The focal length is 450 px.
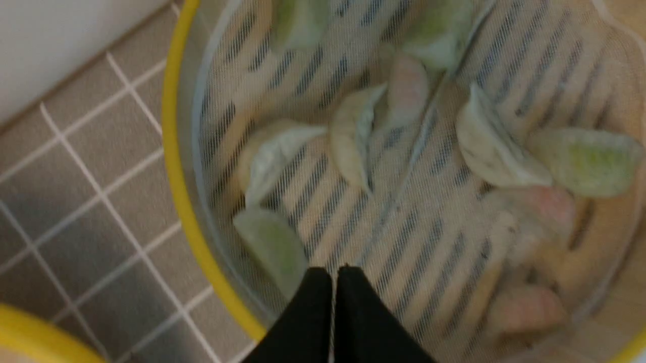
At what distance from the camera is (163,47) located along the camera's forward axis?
265 mm

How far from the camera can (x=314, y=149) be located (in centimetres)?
23.1

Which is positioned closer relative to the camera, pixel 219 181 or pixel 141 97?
pixel 219 181

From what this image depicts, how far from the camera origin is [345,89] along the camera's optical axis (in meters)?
0.238

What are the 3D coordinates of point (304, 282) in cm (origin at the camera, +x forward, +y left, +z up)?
(10.5, 0.5, -2.2)

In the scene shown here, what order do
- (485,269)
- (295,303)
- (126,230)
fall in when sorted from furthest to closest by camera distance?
1. (126,230)
2. (485,269)
3. (295,303)

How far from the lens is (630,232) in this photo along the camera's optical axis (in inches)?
9.37

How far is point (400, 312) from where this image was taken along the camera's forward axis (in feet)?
0.741

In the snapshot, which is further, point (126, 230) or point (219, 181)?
point (126, 230)

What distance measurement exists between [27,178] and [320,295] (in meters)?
0.231

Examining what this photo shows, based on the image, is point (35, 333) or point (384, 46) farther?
point (384, 46)

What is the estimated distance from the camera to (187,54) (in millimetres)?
209

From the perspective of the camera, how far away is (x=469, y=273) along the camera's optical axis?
23.2 centimetres

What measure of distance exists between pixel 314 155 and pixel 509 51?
0.120 m

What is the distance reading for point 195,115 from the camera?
21.8 cm

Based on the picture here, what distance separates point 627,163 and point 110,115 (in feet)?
0.917

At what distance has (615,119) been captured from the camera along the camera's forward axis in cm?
24.4

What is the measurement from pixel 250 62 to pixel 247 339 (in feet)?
0.491

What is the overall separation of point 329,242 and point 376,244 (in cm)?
2.4

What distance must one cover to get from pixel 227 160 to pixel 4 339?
0.388 ft

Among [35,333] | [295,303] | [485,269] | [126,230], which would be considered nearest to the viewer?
[295,303]

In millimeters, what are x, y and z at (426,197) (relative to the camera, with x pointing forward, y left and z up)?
(232, -52, -6)

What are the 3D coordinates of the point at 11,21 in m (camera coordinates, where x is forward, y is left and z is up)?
(0.201, 0.138, 0.073)
